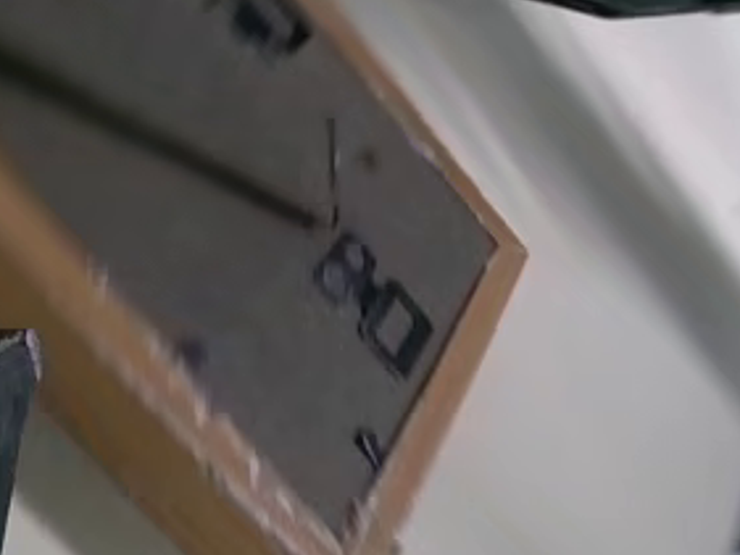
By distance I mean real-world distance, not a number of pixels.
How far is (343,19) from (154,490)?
12.3cm

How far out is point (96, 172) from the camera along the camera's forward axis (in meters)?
0.161

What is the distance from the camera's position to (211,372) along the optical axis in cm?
16.1

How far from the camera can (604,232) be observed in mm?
337

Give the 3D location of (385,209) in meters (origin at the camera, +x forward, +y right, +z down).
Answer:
(0.217, 0.003, -0.014)

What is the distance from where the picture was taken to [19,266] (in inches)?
5.64

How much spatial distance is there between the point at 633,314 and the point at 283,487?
192mm

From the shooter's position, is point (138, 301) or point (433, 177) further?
point (433, 177)

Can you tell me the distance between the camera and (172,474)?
0.155m

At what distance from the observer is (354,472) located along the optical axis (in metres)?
0.175

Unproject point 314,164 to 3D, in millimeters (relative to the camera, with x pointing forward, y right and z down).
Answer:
(206, -11, -22)

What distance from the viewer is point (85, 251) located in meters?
0.152

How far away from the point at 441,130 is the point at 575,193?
0.206 ft

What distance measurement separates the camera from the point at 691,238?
0.385 metres

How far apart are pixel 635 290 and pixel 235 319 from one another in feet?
0.641

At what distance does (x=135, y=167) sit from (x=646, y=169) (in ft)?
0.841

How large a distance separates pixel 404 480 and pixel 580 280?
14.5 centimetres

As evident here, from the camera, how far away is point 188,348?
159 mm

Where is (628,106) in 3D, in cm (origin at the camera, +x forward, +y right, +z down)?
(39.6, 9.6, -6.4)
